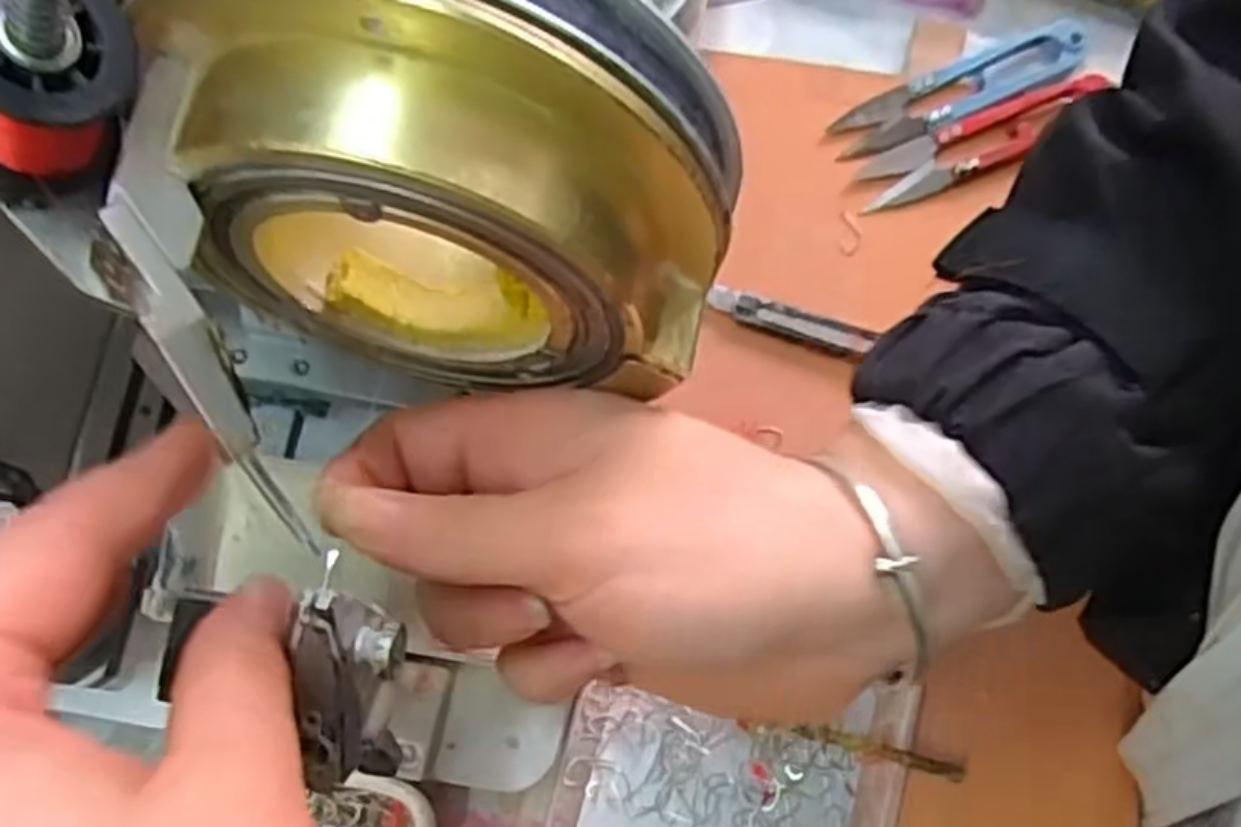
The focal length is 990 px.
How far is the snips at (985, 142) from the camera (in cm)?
36.5
